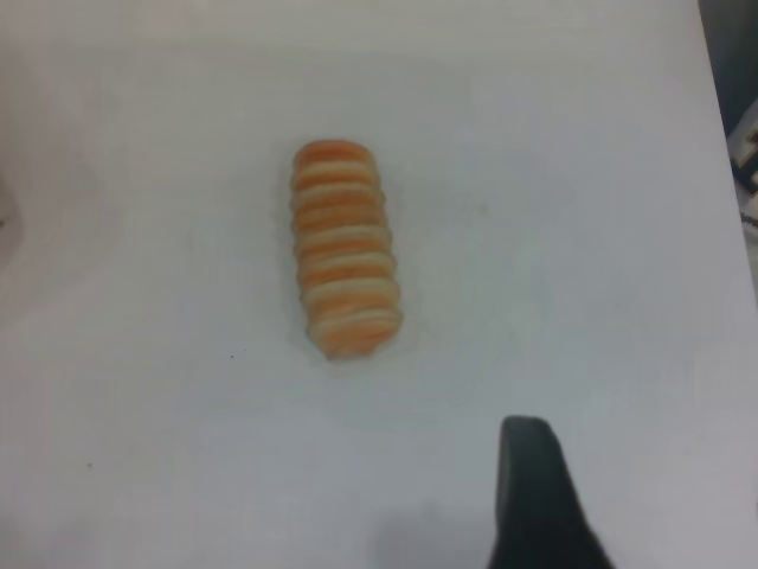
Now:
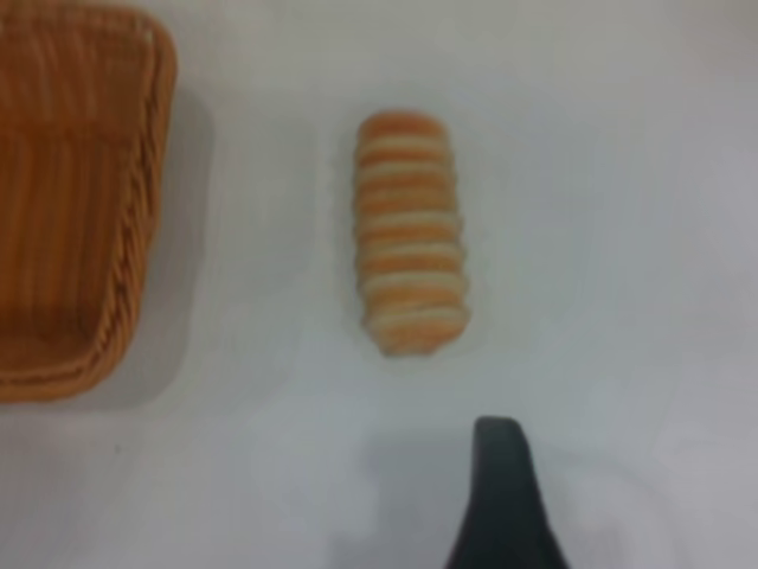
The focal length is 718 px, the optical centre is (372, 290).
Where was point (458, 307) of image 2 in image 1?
[392, 309]
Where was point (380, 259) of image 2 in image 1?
[319, 270]
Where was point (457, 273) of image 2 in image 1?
[389, 279]
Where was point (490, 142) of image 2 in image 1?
[414, 165]
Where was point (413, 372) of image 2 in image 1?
[357, 373]
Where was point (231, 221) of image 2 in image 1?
[181, 248]
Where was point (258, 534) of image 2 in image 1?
[221, 532]
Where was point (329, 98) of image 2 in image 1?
[266, 135]
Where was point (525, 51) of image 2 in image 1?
[439, 85]
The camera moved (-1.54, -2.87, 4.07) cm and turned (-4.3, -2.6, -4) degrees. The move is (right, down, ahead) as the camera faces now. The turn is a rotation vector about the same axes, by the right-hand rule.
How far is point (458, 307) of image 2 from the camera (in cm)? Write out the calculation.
Match in image 1: (392, 309)
Lens distortion: small
With the camera's turn undone = (392, 309) rotated by (4.3, 2.6, 4) degrees = (425, 258)
Shift in y = 258 - 307 = -49 px
Pixels from centre = 258 - 290 = -32 px
Depth = (focal length * move down - pixels from centre * move ahead) / shift = (718 * (-2.87) - (-32) * 4.07) / (-49) = (-2060.66 - (-130.24)) / (-49) = -1930.42 / (-49) = 39.4 cm
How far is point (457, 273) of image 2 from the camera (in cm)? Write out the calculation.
Match in image 1: (389, 279)
Lens distortion: small
With the camera's turn undone = (389, 279) rotated by (4.3, 2.6, 4) degrees = (424, 227)
Shift in y = 227 - 273 = -46 px
Pixels from centre = 227 - 290 = -63 px
Depth = (focal length * move down - pixels from centre * move ahead) / shift = (718 * (-2.87) - (-63) * 4.07) / (-46) = (-2060.66 - (-256.41)) / (-46) = -1804.25 / (-46) = 39.2 cm
